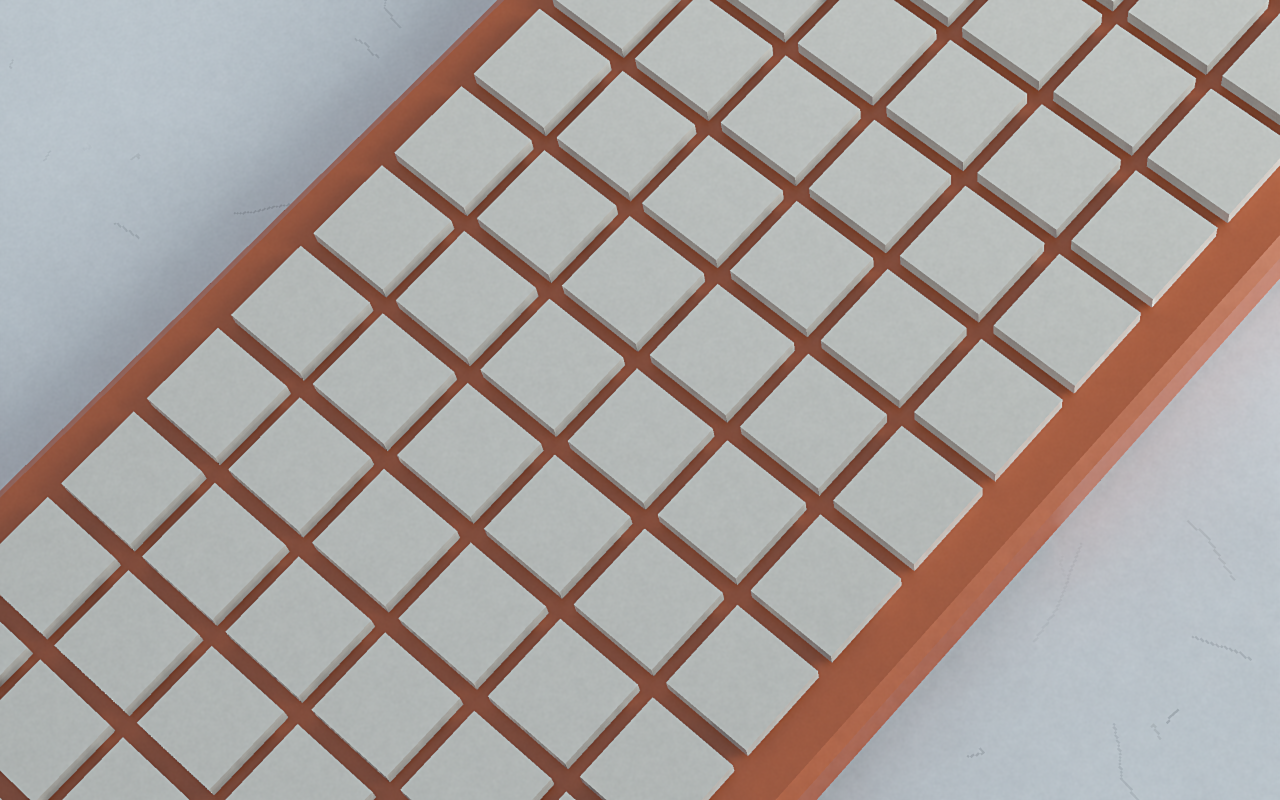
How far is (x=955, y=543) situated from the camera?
41.7 centimetres

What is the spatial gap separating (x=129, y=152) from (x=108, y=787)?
4.71 inches

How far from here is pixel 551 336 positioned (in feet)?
1.425

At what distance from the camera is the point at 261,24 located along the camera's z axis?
0.484 m

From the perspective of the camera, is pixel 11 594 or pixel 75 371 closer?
pixel 11 594

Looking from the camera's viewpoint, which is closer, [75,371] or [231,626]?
[231,626]

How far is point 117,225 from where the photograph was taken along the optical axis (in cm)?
47.1

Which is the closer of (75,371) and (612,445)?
(612,445)

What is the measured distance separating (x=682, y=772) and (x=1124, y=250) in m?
0.108

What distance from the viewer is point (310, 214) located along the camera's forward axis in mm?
451

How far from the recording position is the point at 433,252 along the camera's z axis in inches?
17.56

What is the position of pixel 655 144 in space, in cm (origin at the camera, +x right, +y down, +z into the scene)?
(0.3, -4.1, 44.6)

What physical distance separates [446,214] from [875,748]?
0.111m

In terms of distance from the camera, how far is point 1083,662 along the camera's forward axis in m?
0.421

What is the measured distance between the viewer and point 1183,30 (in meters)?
0.444

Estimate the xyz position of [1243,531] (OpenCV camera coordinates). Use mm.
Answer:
(94, 20, 427)

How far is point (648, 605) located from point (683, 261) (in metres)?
0.058

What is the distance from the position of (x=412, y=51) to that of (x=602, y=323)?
0.071 m

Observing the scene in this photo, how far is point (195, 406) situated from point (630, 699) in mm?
85

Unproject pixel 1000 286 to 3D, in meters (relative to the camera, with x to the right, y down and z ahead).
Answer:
(0.056, -0.018, 0.429)

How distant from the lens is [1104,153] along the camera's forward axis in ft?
1.432
